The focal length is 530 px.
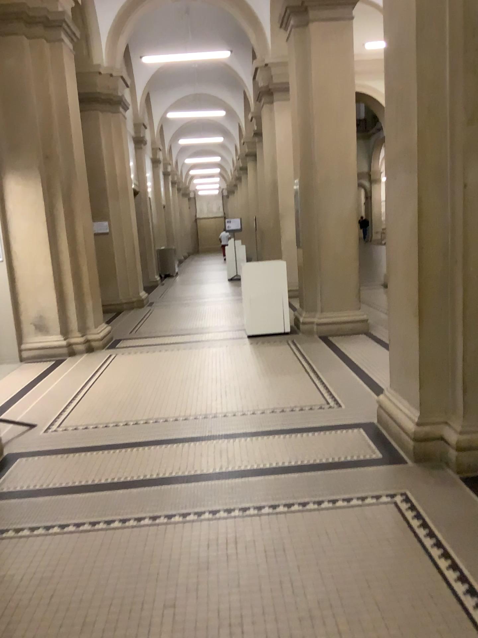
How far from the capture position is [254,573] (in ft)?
7.51

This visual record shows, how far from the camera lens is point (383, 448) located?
11.3 feet

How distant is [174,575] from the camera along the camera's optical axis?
2.31 m

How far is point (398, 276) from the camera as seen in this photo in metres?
3.45

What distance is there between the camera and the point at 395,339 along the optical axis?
11.8 feet

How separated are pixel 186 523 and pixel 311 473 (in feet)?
2.76

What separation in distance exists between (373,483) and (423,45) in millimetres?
2467

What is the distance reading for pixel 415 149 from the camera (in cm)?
310

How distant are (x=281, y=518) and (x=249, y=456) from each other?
794 millimetres

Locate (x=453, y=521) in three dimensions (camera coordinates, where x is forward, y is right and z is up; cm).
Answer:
(258, 104, -99)

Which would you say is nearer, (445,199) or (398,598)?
(398,598)

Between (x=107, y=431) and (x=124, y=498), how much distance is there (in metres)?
1.14

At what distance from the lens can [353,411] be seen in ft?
13.6

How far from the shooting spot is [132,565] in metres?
2.41

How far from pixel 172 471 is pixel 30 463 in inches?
40.9

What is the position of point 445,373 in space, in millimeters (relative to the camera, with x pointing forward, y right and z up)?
(3203, 1250, -344)

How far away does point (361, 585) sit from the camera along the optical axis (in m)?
2.17

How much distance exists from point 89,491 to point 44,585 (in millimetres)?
846

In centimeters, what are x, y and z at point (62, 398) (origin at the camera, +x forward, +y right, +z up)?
(492, -166, -76)
